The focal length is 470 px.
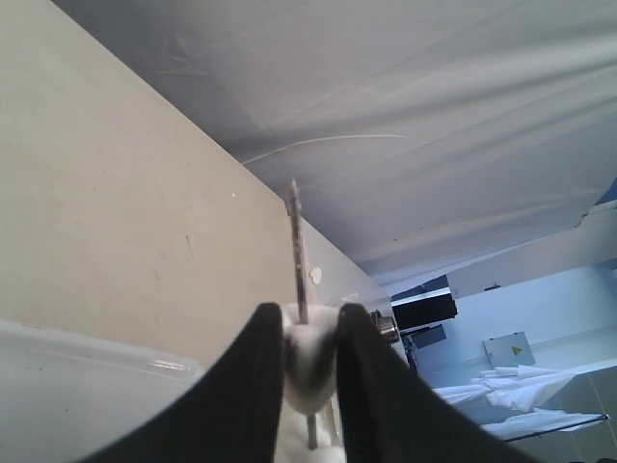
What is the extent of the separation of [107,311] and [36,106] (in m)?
0.158

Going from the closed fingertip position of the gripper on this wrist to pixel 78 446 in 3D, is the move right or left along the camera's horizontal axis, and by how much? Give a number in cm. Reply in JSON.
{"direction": "left", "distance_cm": 13.3}

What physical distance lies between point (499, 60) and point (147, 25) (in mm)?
616

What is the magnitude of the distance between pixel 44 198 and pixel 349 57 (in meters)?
0.554

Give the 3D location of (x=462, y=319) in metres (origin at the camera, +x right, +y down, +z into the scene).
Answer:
(1.951, 1.384, 5.998)

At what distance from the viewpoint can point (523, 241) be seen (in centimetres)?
220.5

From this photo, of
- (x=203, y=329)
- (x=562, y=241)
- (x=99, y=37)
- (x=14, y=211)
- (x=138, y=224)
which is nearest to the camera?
(x=14, y=211)

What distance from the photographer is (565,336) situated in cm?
568.9

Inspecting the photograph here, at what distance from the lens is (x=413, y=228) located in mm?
1620

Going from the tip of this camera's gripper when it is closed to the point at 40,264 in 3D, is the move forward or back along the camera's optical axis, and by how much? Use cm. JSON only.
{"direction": "forward", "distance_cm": 18.0}

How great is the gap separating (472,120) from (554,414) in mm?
3429

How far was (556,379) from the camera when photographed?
11.522 feet

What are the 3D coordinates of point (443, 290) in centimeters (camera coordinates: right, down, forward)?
(163.8, 97.1, 569.7)

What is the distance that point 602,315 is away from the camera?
18.520 feet

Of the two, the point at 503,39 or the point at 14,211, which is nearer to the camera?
the point at 14,211

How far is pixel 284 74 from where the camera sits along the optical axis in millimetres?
758

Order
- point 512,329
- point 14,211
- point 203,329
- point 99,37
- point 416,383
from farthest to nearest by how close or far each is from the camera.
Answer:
1. point 512,329
2. point 99,37
3. point 203,329
4. point 14,211
5. point 416,383

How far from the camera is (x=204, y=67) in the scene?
0.701 metres

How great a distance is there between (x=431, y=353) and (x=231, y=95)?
19.218 ft

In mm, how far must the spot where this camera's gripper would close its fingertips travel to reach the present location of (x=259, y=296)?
545

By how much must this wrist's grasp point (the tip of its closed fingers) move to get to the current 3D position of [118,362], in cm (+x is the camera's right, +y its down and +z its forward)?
(-13.1, 7.3, 20.8)

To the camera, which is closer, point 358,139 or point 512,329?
point 358,139

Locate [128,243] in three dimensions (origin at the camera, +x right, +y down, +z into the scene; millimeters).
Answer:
(-149, 28, 398)

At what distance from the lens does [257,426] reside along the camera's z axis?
0.072 m

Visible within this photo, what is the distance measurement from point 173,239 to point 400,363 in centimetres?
41.3

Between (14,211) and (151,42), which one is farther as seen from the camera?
(151,42)

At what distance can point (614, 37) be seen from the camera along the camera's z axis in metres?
0.905
